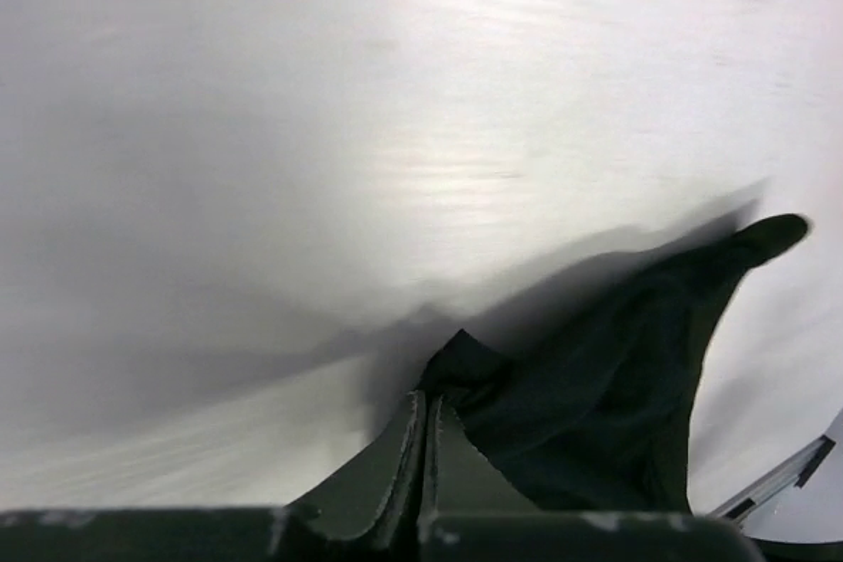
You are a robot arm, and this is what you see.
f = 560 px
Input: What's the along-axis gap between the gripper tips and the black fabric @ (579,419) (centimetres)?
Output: 3 cm
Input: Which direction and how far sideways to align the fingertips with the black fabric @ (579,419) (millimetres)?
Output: 54 mm to the right
